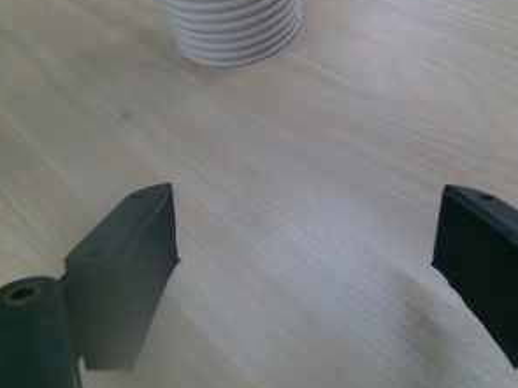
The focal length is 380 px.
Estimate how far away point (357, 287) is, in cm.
12.6
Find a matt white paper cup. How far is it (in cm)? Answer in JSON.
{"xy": [232, 11], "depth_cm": 17.2}
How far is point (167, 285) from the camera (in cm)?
13.6
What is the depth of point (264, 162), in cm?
16.0
